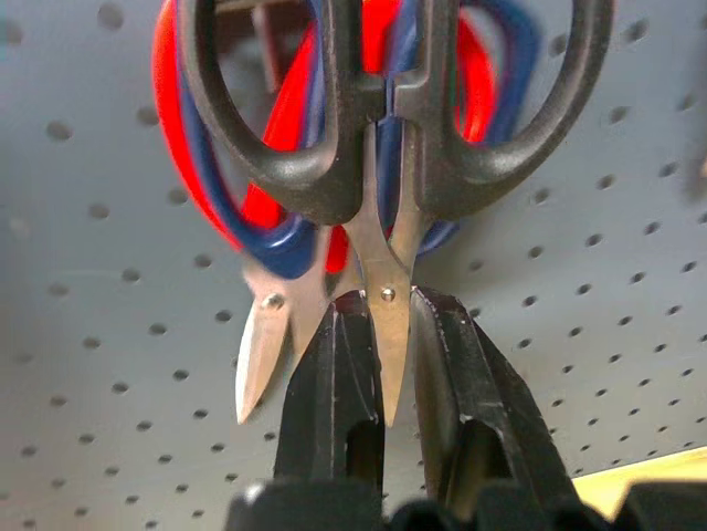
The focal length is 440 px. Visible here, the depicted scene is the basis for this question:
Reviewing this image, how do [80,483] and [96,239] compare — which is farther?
[80,483]

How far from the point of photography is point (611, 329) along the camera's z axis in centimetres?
20.3

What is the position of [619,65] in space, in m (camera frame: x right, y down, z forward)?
(0.084, -0.065, 0.136)

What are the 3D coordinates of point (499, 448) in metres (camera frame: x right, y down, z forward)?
(0.021, 0.026, 0.062)

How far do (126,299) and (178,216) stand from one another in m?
0.04

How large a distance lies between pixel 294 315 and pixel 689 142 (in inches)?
6.08

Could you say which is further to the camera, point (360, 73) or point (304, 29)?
point (304, 29)

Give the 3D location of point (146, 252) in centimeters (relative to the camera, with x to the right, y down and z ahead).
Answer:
(-6.9, -0.6, 14.5)

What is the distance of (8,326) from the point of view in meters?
0.15

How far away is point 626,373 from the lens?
224mm

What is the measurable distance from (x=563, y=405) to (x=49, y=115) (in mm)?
254

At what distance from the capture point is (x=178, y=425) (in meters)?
0.19

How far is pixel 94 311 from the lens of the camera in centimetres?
15.5

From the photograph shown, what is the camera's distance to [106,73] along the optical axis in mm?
114

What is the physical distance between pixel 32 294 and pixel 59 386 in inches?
1.80

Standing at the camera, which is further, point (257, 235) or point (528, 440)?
point (257, 235)

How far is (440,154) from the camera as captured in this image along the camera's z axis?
75 mm

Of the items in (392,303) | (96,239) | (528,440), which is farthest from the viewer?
(96,239)

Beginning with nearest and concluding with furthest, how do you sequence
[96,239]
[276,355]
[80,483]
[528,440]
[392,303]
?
[528,440], [392,303], [96,239], [276,355], [80,483]

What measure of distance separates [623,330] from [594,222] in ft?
0.23

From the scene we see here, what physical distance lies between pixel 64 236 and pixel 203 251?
4.3 cm

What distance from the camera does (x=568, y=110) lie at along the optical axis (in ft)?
0.25

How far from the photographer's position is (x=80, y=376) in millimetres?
171
